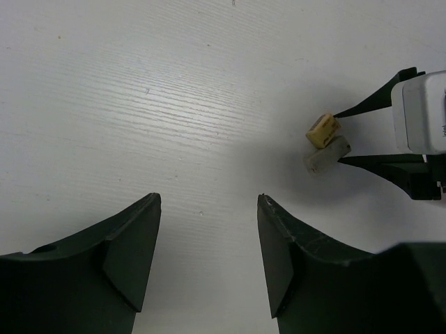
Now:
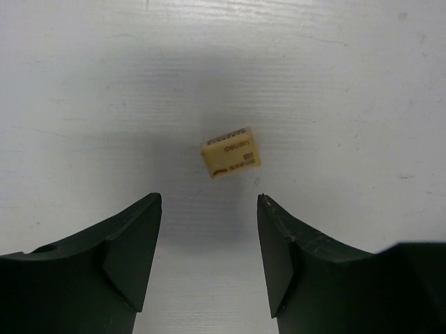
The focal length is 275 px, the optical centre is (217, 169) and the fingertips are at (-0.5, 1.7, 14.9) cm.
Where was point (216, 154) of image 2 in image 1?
[320, 131]
